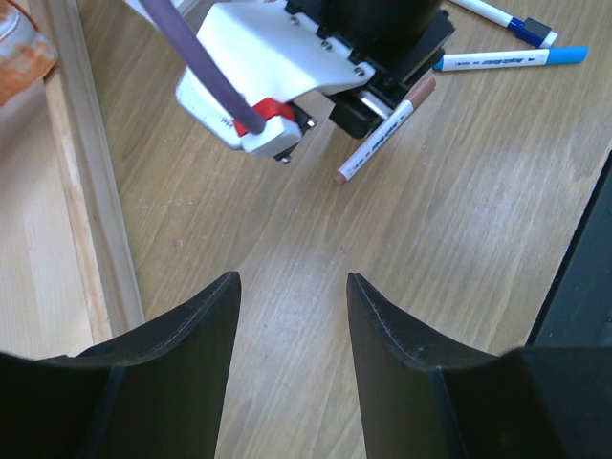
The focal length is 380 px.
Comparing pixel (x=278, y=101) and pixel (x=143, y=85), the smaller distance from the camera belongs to pixel (x=278, y=101).
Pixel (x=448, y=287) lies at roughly 307mm from the camera.
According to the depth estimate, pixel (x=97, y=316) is 292mm from the camera.
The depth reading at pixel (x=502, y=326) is 297mm.
